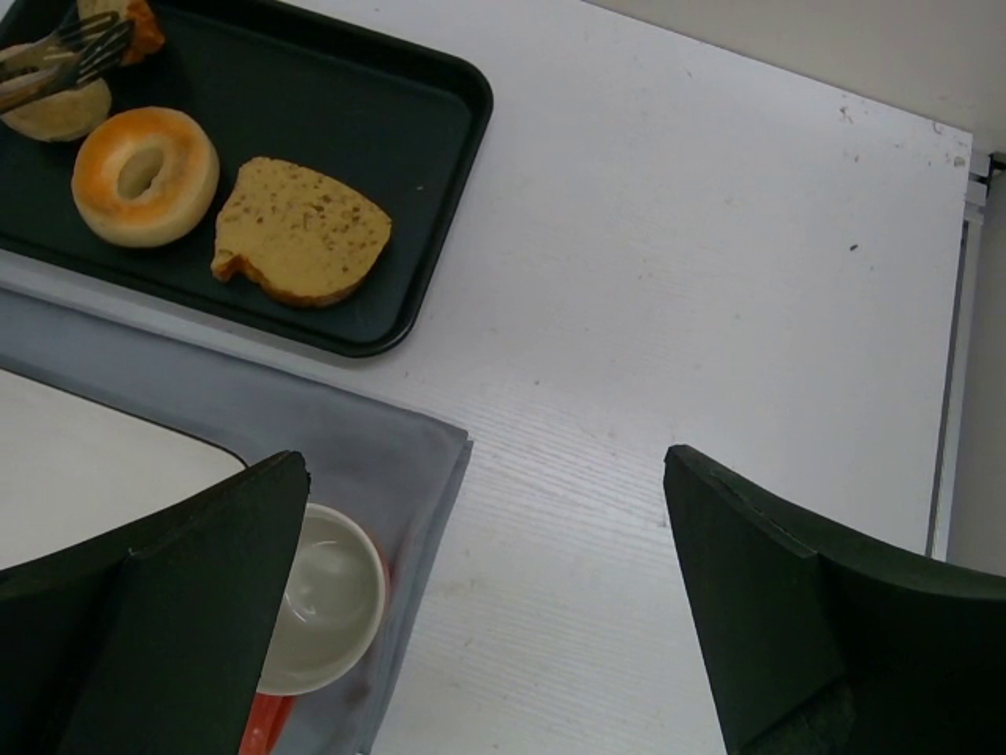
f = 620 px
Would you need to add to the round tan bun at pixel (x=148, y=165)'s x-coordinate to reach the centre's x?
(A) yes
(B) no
(A)
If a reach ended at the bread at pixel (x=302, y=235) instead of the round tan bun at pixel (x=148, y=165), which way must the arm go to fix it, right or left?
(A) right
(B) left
(B)
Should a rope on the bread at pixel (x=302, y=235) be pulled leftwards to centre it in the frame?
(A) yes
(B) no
(B)
